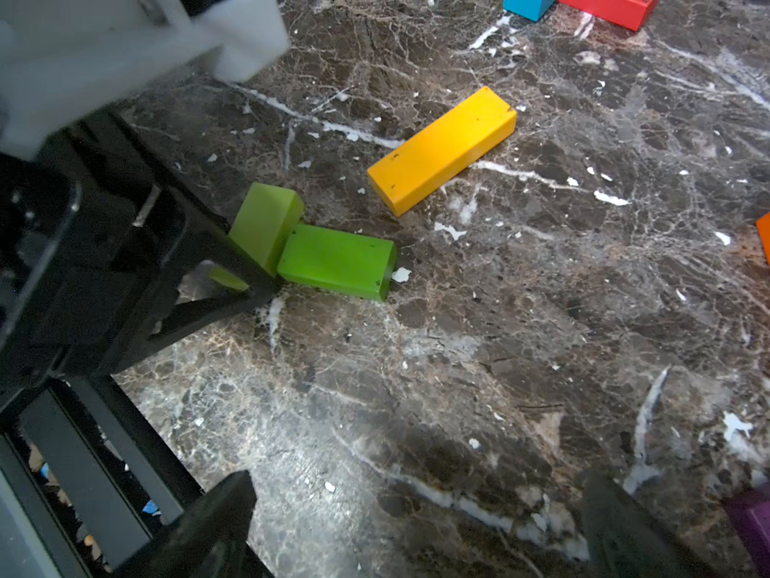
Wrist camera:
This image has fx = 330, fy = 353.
Tell me if the green block at (x=328, y=259) would slide into a 8 centimetres opening without touching the sides.
yes
How much jaw opening does the long yellow block at (x=475, y=127) require?
around 3.2 centimetres
how long is the long yellow block at (x=475, y=127)
around 9.2 centimetres
The green block at (x=328, y=259) — depth?
around 17.7 centimetres
If you measured the green block at (x=328, y=259) with a tape, what would you get along its longest side?
around 6.2 centimetres
